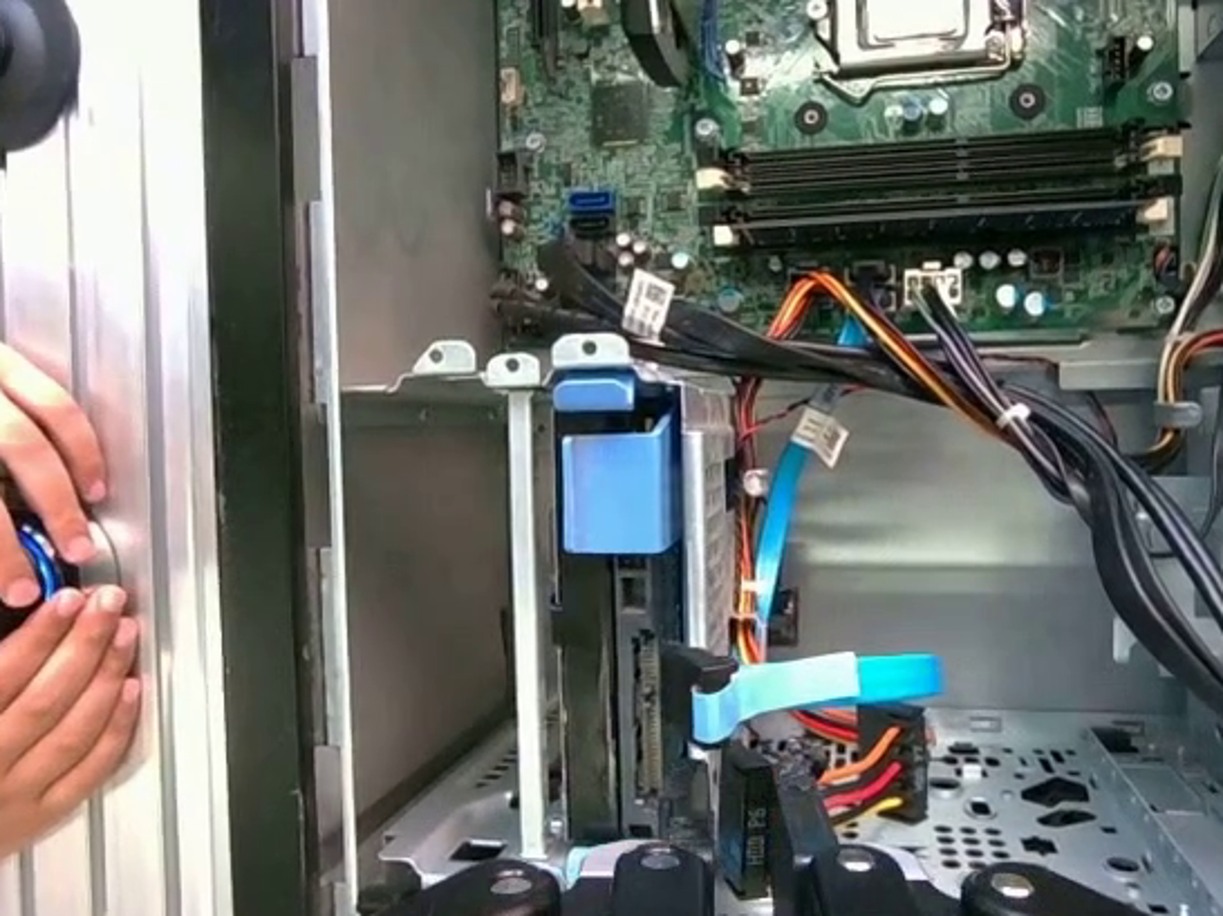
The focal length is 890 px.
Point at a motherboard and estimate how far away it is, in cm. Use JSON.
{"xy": [899, 99], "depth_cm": 31.4}
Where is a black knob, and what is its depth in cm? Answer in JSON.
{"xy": [23, 25], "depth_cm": 38.9}
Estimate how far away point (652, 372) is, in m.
0.206
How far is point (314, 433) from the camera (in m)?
0.194
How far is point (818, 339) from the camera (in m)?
0.294
